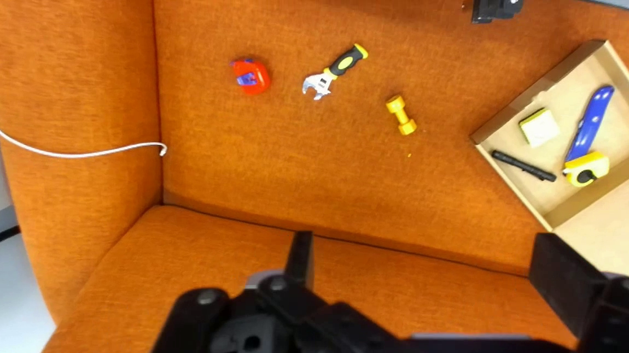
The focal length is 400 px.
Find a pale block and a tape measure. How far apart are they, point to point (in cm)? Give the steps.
Pale block: pixel (540, 128), depth: about 71.0 cm
Tape measure: pixel (593, 164), depth: about 71.8 cm
Gap in the image plane: about 11.7 cm
Depth gap = 71.8 - 71.0 = 0.8 cm
Distance = sqrt(gap in the image plane^2 + depth gap^2) = sqrt(11.7^2 + 0.8^2) = 11.7 cm
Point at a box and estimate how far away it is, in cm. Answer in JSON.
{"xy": [625, 129], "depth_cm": 72.6}
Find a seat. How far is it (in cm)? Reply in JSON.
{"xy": [306, 169], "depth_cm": 81.8}
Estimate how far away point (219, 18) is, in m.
0.711
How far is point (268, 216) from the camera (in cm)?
88.1
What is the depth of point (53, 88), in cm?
66.5
